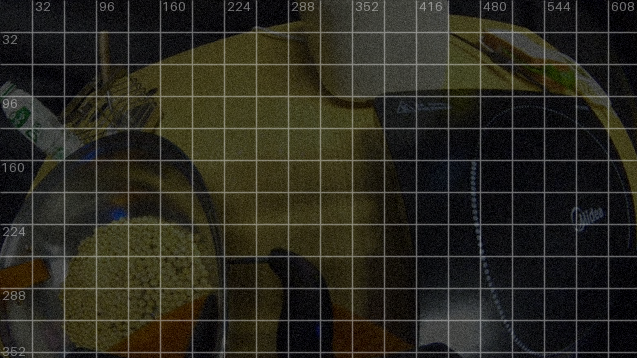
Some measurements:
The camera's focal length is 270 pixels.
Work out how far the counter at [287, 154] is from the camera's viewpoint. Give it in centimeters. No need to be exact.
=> 23 centimetres
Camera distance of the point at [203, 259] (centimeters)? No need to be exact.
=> 17 centimetres
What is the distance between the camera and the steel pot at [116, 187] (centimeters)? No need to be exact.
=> 19 centimetres
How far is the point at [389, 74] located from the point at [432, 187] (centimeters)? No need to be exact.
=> 13 centimetres
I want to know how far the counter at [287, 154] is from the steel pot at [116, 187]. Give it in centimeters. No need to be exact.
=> 16 centimetres
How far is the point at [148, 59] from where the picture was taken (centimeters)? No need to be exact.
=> 47 centimetres
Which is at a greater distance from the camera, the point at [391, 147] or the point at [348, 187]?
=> The point at [348, 187]
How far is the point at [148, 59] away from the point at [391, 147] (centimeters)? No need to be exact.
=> 61 centimetres
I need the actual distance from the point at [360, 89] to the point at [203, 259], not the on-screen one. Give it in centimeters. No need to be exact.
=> 21 centimetres
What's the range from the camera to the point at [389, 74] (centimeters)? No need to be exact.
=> 21 centimetres
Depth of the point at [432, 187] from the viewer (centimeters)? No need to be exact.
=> 14 centimetres
